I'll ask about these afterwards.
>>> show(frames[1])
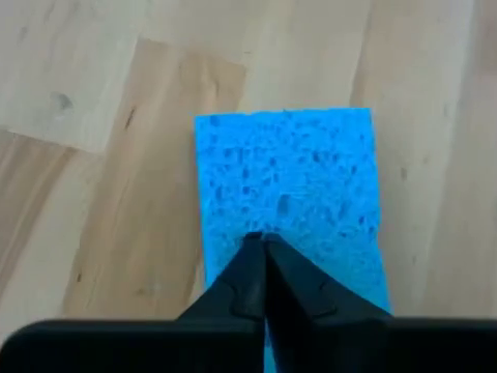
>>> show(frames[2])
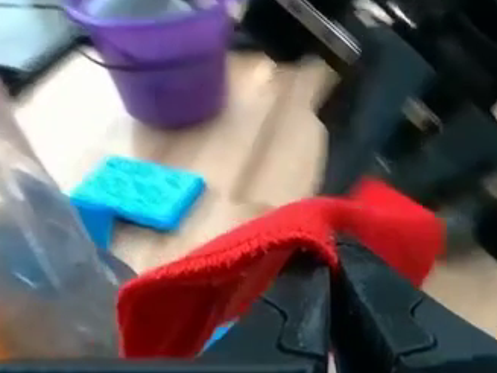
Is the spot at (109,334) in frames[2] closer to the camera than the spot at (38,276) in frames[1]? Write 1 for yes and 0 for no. 0
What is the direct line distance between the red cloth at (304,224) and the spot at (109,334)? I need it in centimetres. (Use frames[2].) about 19.6 cm
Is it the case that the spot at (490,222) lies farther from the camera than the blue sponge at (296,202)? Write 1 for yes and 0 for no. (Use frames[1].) 1
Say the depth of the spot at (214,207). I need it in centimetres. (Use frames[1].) about 10.5 cm
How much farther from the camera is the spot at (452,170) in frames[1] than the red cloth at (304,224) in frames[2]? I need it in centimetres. 3.7 cm
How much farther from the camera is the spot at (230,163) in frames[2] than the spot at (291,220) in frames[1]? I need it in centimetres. 37.3 cm
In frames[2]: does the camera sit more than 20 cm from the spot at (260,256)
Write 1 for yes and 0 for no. 0
